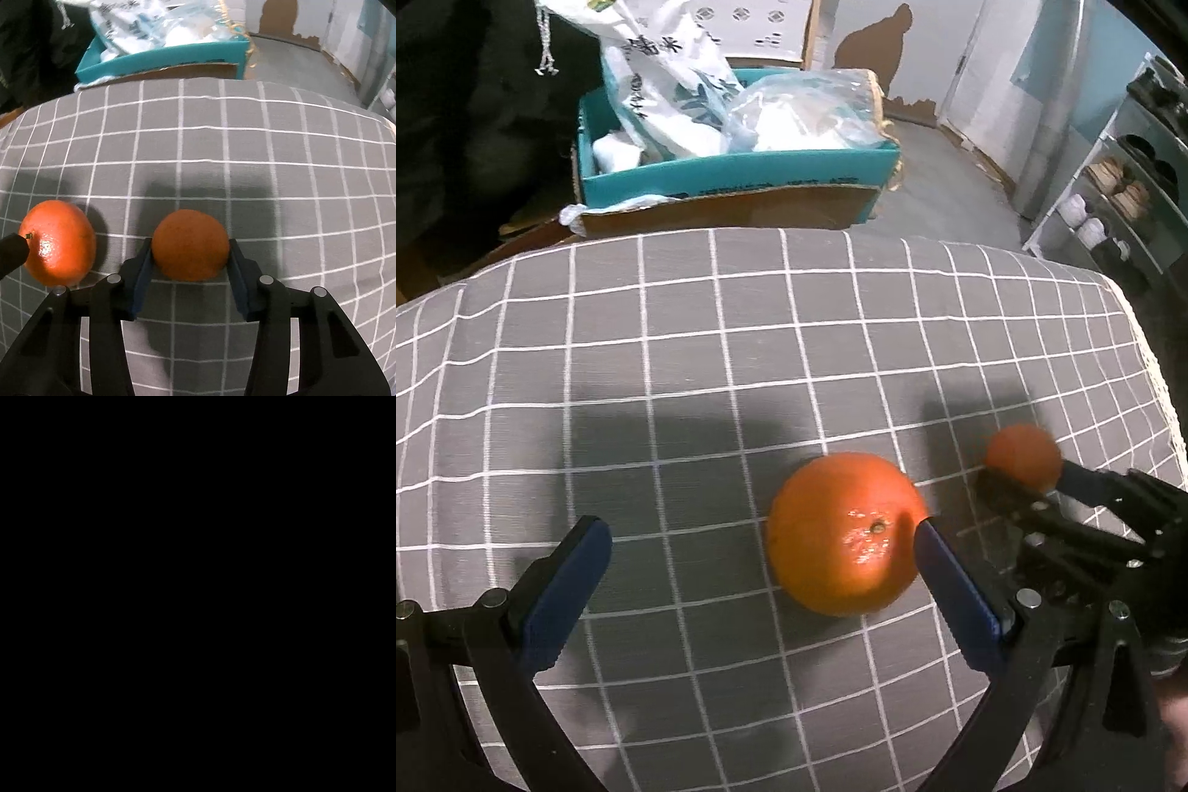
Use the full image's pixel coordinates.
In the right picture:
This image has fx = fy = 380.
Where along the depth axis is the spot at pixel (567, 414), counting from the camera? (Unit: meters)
0.151
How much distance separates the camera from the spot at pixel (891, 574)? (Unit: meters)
0.114
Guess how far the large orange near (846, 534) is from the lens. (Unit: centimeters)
11.6
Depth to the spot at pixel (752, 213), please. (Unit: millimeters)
369
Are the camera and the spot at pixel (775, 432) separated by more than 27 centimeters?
No
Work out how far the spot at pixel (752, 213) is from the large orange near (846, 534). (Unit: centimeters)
35.6
